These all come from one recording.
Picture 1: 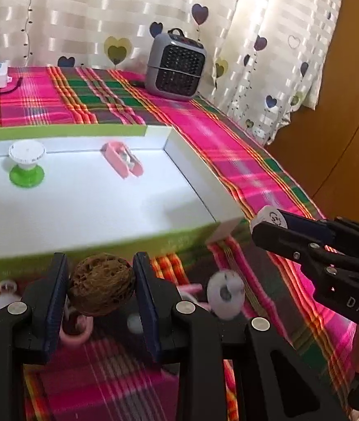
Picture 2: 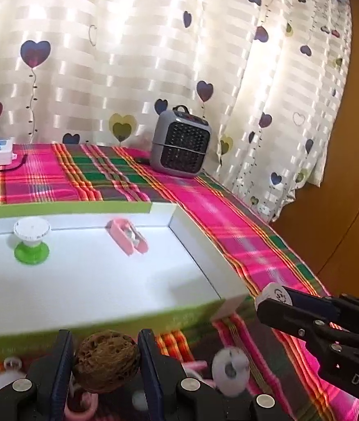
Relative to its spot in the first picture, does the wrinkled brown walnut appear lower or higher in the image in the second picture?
lower
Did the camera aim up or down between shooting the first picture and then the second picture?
up
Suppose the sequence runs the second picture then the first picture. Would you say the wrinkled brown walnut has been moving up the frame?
yes
